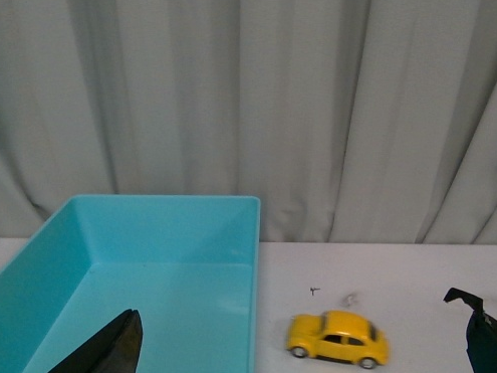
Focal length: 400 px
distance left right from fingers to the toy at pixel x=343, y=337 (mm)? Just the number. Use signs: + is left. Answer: -77
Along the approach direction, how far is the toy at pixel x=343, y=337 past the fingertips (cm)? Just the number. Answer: 21.9
